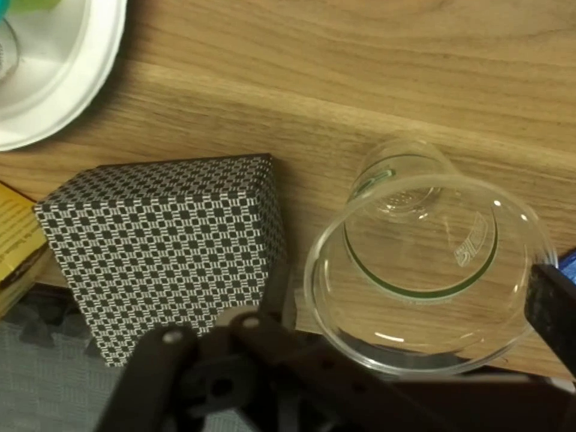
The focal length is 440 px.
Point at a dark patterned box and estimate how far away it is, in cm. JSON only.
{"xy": [165, 252], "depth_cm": 22.5}
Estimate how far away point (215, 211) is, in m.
0.212
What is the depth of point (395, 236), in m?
0.281
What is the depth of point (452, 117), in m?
0.246
